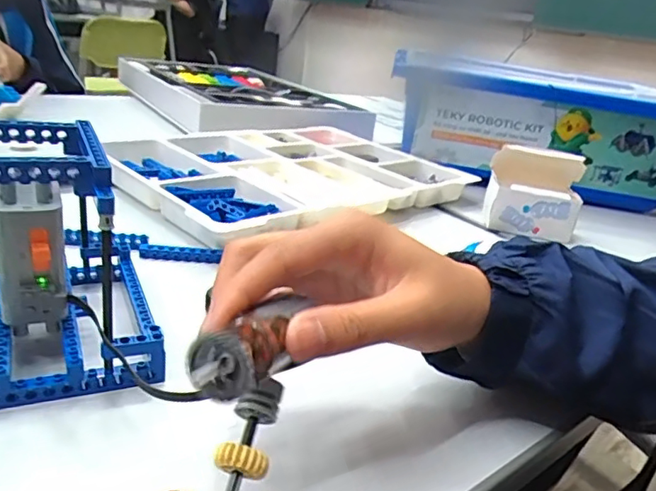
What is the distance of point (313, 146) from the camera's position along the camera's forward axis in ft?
2.378

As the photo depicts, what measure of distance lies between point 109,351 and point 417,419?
0.165 metres

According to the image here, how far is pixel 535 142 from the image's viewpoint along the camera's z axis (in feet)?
2.372

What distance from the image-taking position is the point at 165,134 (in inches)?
36.59

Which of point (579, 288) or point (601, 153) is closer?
point (579, 288)

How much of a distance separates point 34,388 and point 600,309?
289mm

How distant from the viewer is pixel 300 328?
0.217 meters

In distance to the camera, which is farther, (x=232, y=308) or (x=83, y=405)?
(x=83, y=405)

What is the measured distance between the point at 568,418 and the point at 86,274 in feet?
1.036

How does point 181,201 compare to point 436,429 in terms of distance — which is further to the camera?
point 181,201

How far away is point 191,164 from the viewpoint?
59.6 cm

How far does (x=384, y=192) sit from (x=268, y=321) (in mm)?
386

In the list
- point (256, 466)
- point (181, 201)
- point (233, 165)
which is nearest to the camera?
point (256, 466)

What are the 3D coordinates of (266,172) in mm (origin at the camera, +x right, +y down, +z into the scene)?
(-65, -77, 600)

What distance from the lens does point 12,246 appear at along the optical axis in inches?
10.96

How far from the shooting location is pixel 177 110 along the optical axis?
0.841 metres

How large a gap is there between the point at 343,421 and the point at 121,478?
0.113 m

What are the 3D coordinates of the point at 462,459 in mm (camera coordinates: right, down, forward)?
(67, 107, 285)

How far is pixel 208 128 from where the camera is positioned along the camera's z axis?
0.702 m

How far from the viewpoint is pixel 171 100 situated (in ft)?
2.857

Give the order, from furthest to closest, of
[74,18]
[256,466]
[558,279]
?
[74,18]
[558,279]
[256,466]

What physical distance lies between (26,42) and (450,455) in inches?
46.75

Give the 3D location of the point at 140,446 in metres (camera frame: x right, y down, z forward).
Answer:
(-0.093, 0.100, 0.283)
